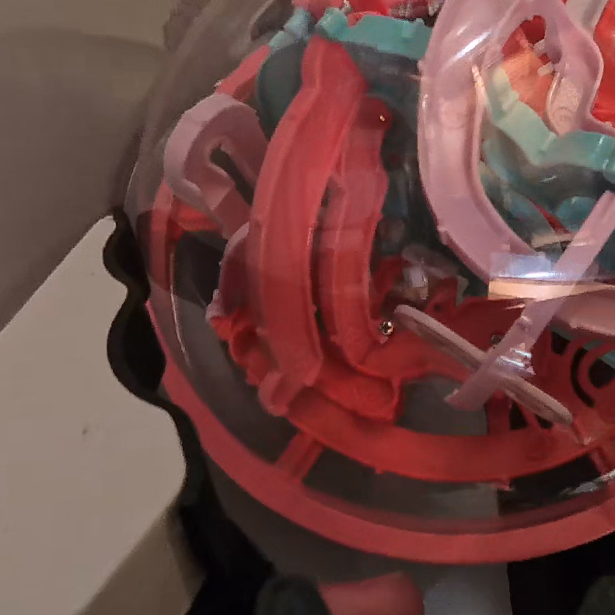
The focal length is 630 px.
| viewer distance to point (118,499) | 8 centimeters |
| depth at point (405,349) | 12 centimeters |
| closer to viewer point (524,261) vs point (485,580) | point (524,261) |
| real distance point (405,349) to point (524,261) | 3 centimeters |
